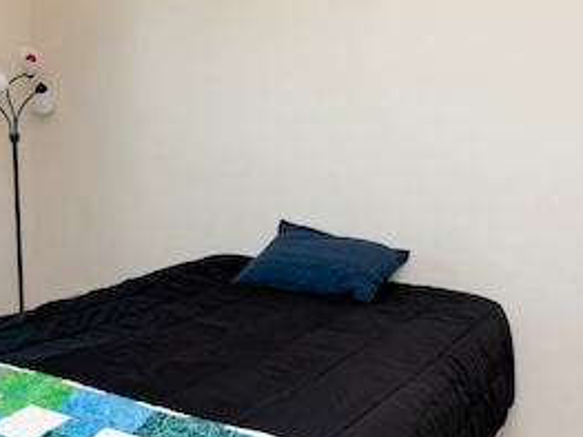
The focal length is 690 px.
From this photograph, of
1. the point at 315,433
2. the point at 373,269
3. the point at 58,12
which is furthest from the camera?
the point at 58,12

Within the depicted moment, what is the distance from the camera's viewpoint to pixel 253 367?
75.6 inches

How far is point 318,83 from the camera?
3.07 meters

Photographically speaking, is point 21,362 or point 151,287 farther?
point 151,287

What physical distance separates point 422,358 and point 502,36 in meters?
1.32

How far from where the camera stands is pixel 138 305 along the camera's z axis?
2.48 metres

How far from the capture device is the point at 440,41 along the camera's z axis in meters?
2.78

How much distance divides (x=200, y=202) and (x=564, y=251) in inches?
65.6

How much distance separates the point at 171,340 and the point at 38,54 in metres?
2.49

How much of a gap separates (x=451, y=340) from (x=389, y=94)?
1.12m

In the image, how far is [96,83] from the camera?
146 inches

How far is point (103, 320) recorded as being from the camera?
7.55 ft

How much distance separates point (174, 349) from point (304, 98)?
1.47 m

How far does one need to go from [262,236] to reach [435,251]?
0.83 m

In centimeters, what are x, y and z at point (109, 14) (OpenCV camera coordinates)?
(-100, -112, 362)

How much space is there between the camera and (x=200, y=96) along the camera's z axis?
3390 mm

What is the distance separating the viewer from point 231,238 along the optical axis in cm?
339

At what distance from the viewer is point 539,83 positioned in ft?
8.61

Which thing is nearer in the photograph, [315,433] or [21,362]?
[315,433]

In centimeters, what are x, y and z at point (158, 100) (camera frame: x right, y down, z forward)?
(-70, -62, 352)

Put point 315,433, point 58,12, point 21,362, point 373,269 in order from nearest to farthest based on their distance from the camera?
1. point 315,433
2. point 21,362
3. point 373,269
4. point 58,12

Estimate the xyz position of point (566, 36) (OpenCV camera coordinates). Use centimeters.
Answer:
(100, -67, 256)
